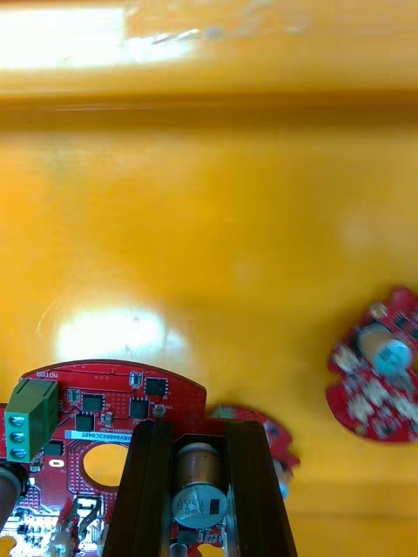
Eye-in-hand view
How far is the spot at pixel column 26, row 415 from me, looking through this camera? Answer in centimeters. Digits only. 9.5
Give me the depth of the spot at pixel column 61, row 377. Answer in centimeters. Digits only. 10.8
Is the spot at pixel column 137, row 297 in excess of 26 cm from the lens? no
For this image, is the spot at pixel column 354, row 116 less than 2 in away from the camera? no
